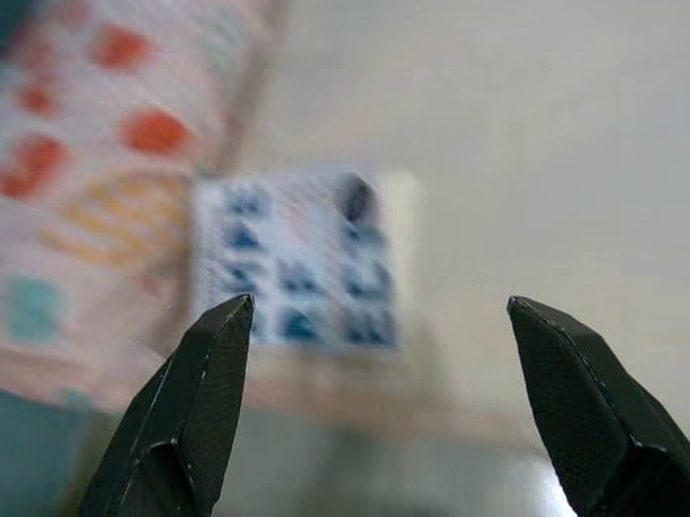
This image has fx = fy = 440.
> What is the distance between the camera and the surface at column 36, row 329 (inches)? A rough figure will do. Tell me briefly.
Looks like 13 inches.
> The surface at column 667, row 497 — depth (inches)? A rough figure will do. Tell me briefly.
Looks like 3 inches.
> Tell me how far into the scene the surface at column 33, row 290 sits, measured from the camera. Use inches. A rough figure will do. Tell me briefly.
It's roughly 14 inches from the lens.
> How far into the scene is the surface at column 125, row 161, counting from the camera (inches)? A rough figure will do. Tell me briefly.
I'd estimate 16 inches.
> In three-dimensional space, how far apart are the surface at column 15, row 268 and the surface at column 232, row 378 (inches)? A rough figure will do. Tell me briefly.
I'd say 15 inches.
